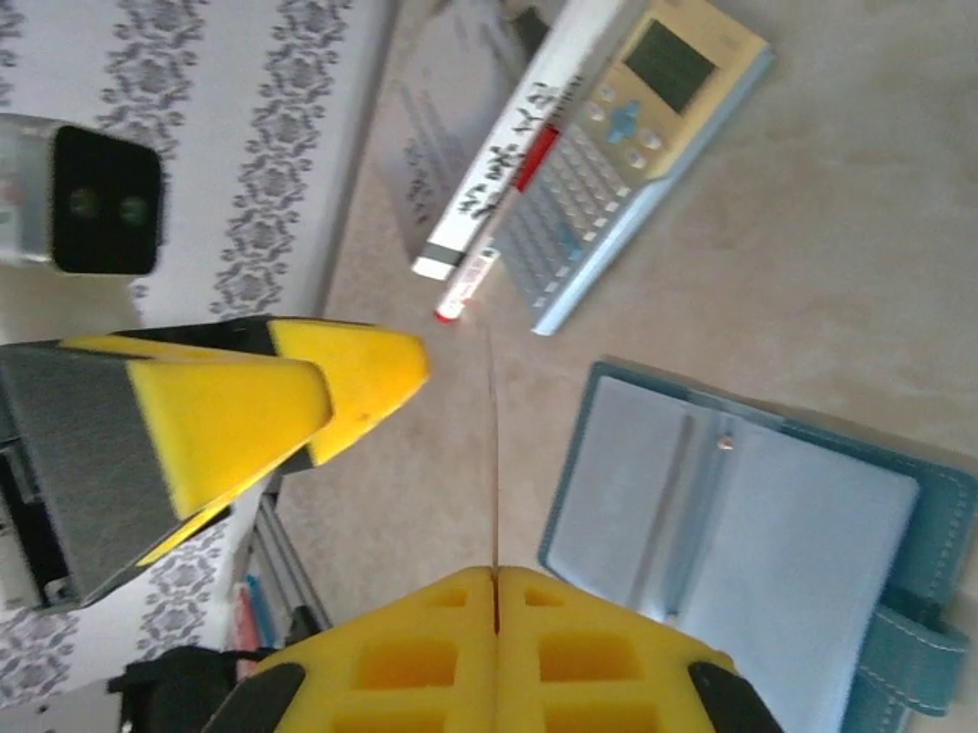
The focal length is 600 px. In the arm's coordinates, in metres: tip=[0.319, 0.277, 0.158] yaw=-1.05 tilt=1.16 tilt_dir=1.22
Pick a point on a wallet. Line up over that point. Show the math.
Wallet: at (799, 545)
Going straight down, the gripper lands at: (889, 587)
Offset right in the image ≈ -0.024 m
Offset up in the image ≈ 0.013 m
Image right, in the arm's axes = (cos(yaw), sin(yaw)) = (cos(-1.05), sin(-1.05)) = (0.498, -0.867)
Image up, in the arm's axes = (-sin(yaw), cos(yaw)) = (0.867, 0.498)
Move = offset right · image right + offset up · image up = -0.024 · (0.498, -0.867) + 0.013 · (0.867, 0.498) = (-0.001, 0.027) m
Target = tip + move = (0.319, 0.277) + (-0.001, 0.027) = (0.318, 0.304) m
Length of the move = √((-0.001)² + 0.027²) = 0.027 m
Lined up to begin with (within 0.02 m)? 0.027 ≥ 0.02, so no
